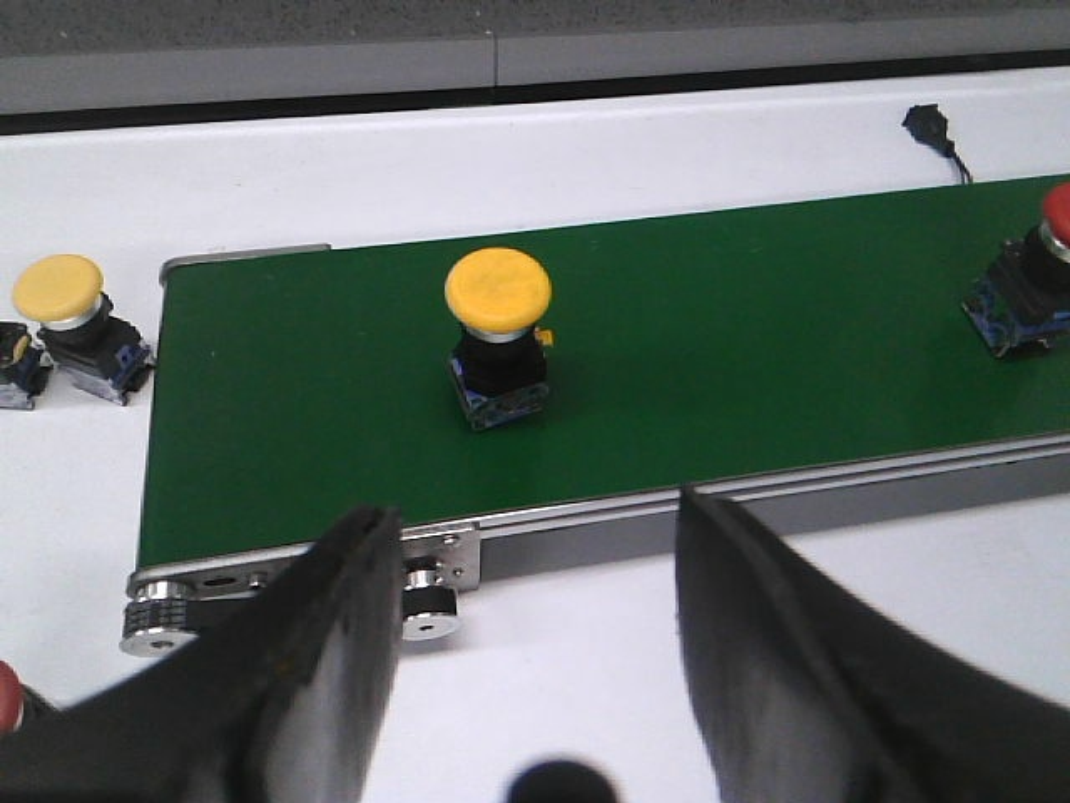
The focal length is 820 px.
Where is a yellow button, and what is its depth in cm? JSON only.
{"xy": [495, 285], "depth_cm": 28.7}
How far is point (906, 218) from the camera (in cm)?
42.4
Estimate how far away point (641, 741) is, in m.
0.344
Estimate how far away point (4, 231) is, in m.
0.484
